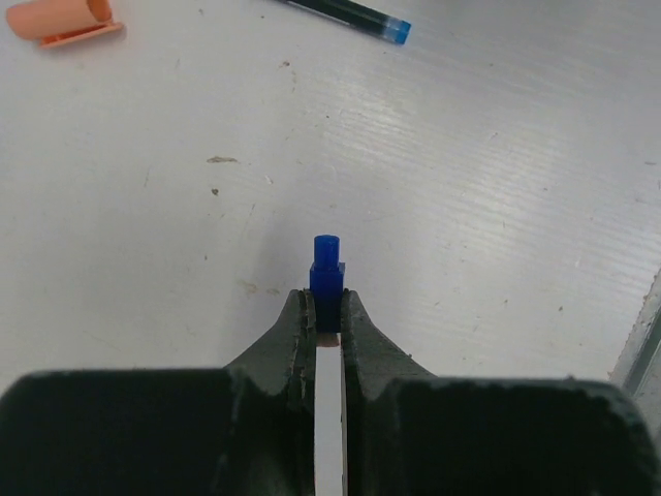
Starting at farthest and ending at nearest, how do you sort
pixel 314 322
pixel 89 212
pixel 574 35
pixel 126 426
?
pixel 89 212 > pixel 574 35 > pixel 314 322 > pixel 126 426

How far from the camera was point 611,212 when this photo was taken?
20.2cm

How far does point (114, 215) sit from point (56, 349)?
8.6 centimetres

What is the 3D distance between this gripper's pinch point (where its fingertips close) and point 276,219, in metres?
0.075

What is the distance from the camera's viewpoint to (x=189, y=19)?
0.638 ft

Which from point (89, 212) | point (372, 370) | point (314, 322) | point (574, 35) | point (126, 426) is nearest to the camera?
point (126, 426)

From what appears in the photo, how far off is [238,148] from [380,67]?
0.080 metres

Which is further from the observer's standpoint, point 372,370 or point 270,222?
point 270,222

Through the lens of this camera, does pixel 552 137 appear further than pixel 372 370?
Yes

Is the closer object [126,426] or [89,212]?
[126,426]

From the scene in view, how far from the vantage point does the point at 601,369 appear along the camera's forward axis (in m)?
0.217

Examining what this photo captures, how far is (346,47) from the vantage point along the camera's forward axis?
19.4 centimetres

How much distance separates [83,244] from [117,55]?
9.9cm

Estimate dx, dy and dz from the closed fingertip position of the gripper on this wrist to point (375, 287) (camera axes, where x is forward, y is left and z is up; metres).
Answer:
(0.064, -0.023, -0.001)

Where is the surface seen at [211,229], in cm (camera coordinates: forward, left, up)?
(21.2, 6.3, 1.2)

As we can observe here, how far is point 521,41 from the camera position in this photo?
19.1 centimetres

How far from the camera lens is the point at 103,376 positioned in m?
0.034

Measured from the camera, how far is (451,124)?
7.81 inches

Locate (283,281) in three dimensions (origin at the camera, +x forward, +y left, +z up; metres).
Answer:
(0.215, 0.025, -0.016)

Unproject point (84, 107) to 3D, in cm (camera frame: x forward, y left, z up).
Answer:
(20.4, 12.5, 7.3)

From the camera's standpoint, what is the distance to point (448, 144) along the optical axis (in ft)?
0.656

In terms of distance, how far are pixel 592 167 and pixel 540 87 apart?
0.048 metres

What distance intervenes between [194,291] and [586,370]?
216mm

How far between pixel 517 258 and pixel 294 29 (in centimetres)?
16.0

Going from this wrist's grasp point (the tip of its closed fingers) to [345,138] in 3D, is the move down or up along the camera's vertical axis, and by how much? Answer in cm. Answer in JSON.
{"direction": "up", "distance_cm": 7.4}

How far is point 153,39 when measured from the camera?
197 mm

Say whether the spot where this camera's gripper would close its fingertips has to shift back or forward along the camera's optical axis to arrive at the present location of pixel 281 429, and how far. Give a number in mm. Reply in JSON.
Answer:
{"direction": "back", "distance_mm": 90}
